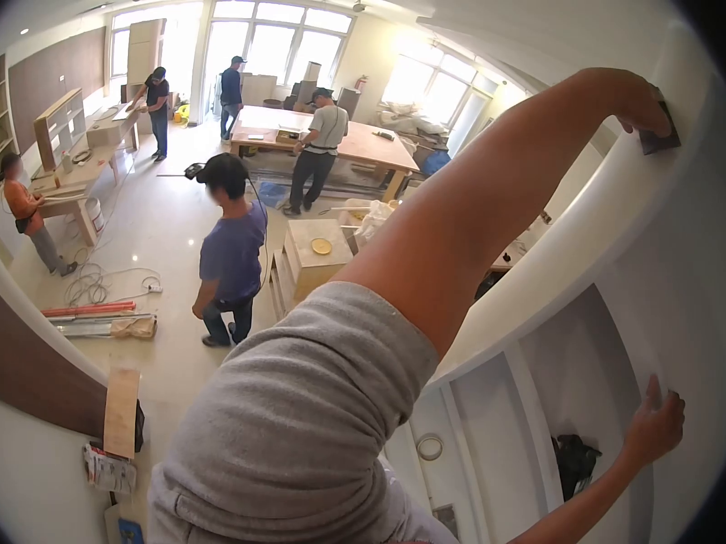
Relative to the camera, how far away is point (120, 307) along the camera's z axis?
5.653ft

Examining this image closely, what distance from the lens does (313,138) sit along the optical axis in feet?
8.285

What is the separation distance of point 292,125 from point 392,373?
12.326ft

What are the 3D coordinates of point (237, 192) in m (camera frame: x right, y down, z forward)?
(-0.534, -0.345, 1.070)

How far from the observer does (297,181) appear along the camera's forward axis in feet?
9.900

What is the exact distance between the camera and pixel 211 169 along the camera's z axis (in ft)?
3.236

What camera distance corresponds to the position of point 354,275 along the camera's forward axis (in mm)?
181

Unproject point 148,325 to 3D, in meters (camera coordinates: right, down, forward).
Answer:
(-1.738, 0.440, 1.745)

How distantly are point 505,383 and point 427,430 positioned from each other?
0.329m

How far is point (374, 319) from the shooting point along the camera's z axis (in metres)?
0.154

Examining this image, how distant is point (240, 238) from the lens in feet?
3.849

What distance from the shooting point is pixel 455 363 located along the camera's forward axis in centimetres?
54.1

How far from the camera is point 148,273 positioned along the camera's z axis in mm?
1959

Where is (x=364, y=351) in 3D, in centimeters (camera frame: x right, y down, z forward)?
(0.1, 4.2, 14.3)
